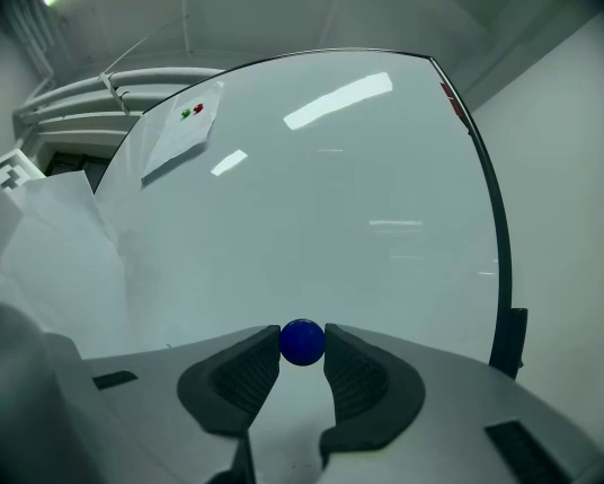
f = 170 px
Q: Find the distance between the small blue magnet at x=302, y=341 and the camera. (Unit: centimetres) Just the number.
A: 9.6
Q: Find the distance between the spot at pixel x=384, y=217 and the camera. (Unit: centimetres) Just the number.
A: 16.0
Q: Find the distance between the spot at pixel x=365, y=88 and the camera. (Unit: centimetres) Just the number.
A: 22.6
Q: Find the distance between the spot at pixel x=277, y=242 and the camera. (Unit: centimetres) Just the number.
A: 17.5
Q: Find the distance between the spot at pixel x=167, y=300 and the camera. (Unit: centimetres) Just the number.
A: 19.1
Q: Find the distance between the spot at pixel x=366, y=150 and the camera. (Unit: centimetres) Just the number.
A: 18.7
